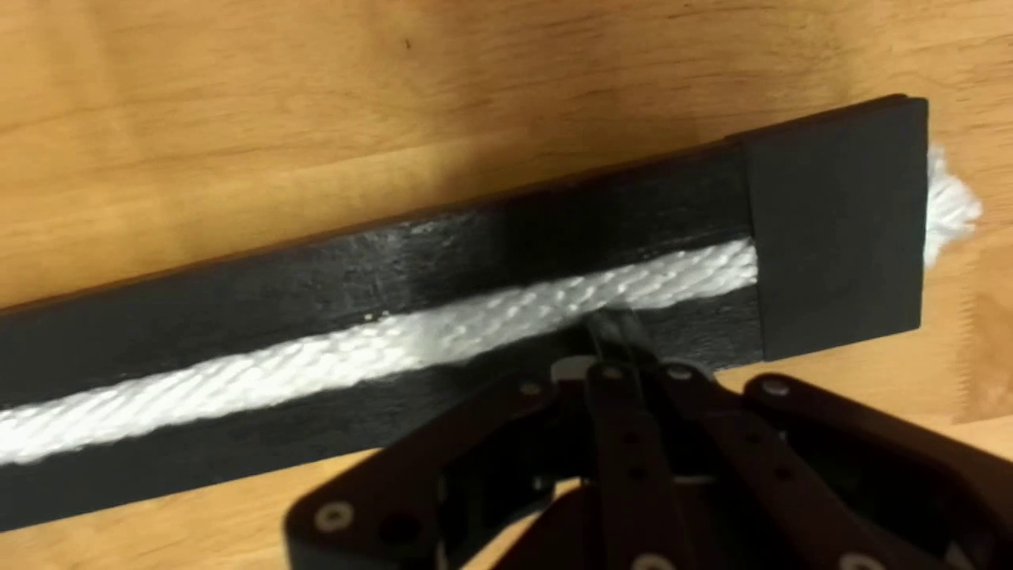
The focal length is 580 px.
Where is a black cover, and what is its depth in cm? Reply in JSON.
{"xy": [839, 230], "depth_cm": 16.6}
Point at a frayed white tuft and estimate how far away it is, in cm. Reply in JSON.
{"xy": [949, 207], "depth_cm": 17.0}
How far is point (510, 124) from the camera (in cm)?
20.4
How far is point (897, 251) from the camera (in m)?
0.169
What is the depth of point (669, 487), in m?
0.085
